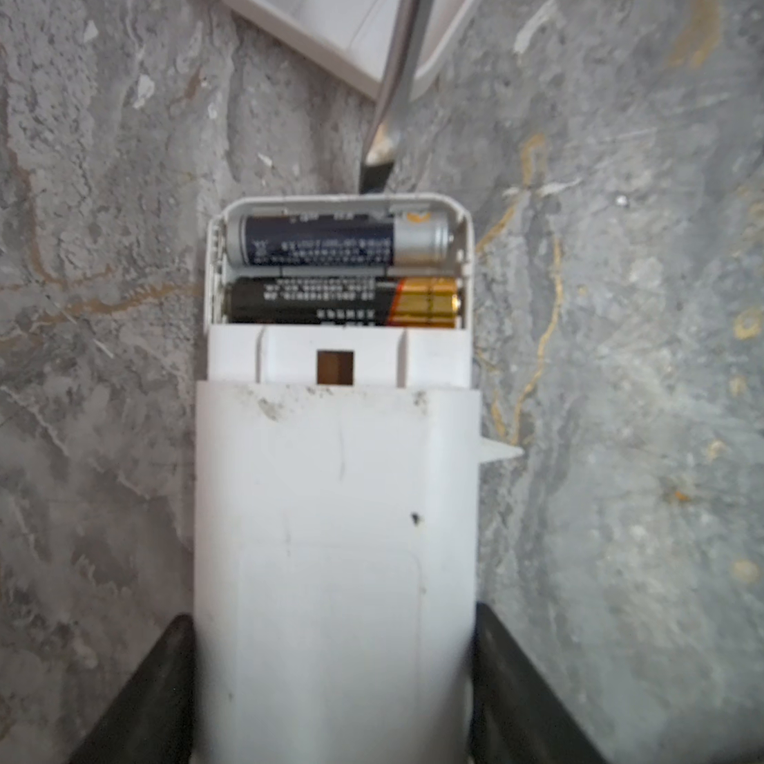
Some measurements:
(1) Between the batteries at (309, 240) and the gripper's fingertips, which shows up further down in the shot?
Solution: the gripper's fingertips
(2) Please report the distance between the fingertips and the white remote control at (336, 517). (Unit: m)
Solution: 0.03 m
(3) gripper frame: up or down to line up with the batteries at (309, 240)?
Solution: up
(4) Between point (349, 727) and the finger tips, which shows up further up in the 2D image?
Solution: the finger tips
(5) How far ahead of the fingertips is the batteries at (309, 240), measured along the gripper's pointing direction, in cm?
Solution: 3 cm
